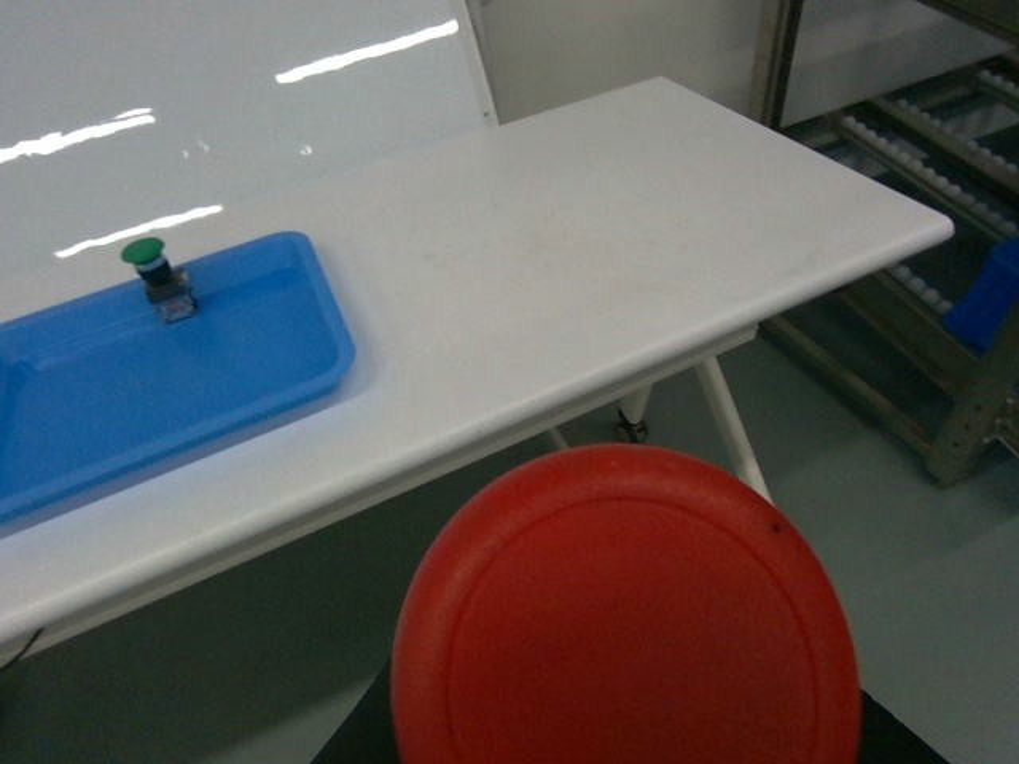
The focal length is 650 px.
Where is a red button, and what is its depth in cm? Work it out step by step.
Location: (624, 618)
Endpoints: (403, 604), (839, 604)
Size in the image = 839 − 403 = 436 px
Actual size ≈ 5.1 cm
Depth = focal length × actual size ÷ size in the image = 650 × 5.1 ÷ 436 = 7.6 cm
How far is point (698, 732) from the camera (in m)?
0.07
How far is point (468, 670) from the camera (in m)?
0.07
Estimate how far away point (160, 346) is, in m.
0.59
